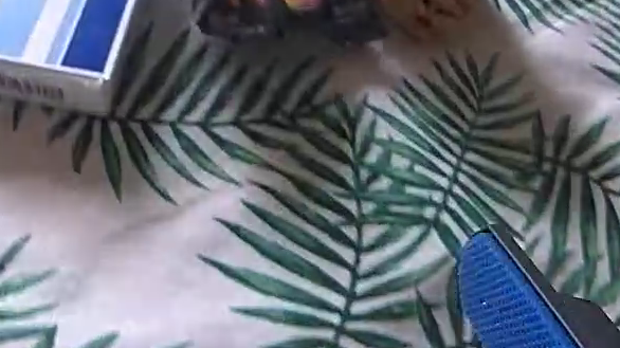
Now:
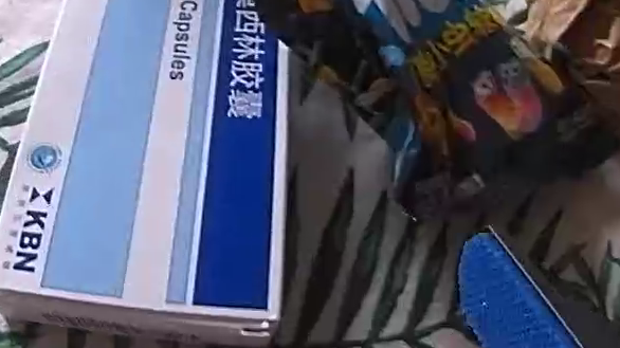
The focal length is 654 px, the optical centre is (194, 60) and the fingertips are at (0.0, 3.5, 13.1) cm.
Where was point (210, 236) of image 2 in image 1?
[78, 34]
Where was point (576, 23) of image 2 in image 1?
out of view
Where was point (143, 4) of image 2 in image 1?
out of view
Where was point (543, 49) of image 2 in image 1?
out of view
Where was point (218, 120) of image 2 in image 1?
out of view
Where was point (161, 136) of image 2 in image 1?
out of view
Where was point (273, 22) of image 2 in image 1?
out of view
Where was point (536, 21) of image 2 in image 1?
out of view
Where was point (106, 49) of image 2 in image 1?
out of view
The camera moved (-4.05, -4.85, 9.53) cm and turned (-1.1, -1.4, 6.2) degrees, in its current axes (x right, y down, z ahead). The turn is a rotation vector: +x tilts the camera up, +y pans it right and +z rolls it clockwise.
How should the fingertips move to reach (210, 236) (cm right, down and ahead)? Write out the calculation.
Same point in image 1: (78, 34)
Lens distortion: small
With the camera's turn undone = (78, 34) rotated by (1.1, 1.4, -6.2) degrees = (92, 33)
Shift in y = 33 - 236 = -203 px
Pixels from centre = 33 - 60 = -27 px
Depth = (focal length * move down - pixels from centre * move ahead) / shift = (654 * (-4.85) - (-27) * 9.53) / (-203) = (-3171.9 - (-257.31)) / (-203) = -2914.59 / (-203) = 14.4 cm
Right of the camera = (x - centre x) * depth / focal length = (210 - 194) * 14.4 / 654 = 0.4 cm
Down from the camera = (y - centre y) * depth / focal length = (236 - 60) * 14.4 / 654 = 3.9 cm
Offset = (right, down, depth) - fingertips = (0.4, 3.9, 14.4) - (0.0, 3.5, 13.1) = (0.4, 0.4, 1.3) cm
Between the fingers? maybe
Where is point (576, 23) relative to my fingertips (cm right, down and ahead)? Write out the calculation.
Same point in image 1: out of view, so can't triangulate
Estimated depth ~ 16.7 cm
Right of the camera ~ 11.1 cm
Down from the camera ~ -1.1 cm
Offset = (right, down, depth) - fingertips = (11.1, -1.1, 16.7) - (0.0, 3.5, 13.1) = (11.1, -4.6, 3.6) cm
Between the fingers? no
